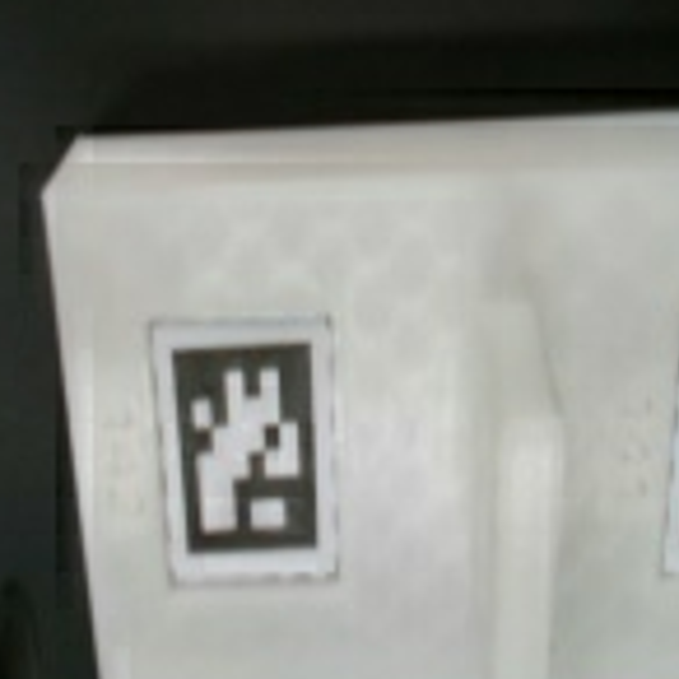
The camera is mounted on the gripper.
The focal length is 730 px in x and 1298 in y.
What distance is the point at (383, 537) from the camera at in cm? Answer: 11.0
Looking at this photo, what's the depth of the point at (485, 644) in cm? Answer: 9.6
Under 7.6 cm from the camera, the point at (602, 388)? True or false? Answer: false
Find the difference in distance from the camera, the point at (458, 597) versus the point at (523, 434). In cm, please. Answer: 2.7
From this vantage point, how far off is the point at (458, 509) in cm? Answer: 10.8
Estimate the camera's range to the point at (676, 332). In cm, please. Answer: 9.9
